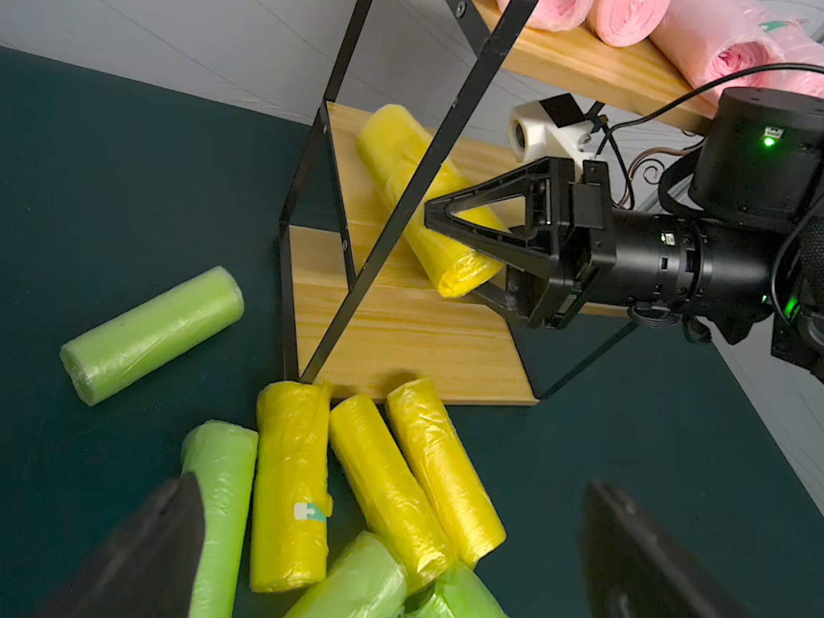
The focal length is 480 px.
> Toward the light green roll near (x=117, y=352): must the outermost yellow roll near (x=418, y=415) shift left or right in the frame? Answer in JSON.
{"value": "left"}
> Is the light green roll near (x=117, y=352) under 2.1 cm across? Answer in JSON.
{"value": false}
